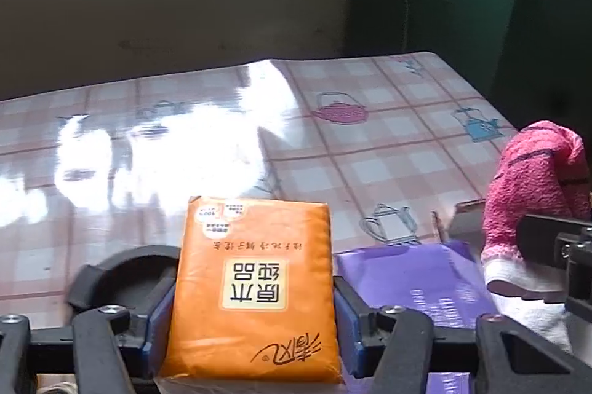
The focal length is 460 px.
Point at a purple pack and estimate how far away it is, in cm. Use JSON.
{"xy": [415, 278], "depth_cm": 25.7}
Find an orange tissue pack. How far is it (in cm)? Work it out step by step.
Pixel: (252, 287)
Edge pixels: (173, 301), (332, 301)
Size in the image = 332 - 173 = 159 px
Actual size ≈ 4.7 cm
Depth = focal length · actual size / size in the image = 460 · 4.7 / 159 = 13.6 cm
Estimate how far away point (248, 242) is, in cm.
14.7
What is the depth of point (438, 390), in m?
0.20
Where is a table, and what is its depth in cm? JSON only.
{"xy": [21, 158], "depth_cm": 45.1}
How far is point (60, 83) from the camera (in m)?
1.09
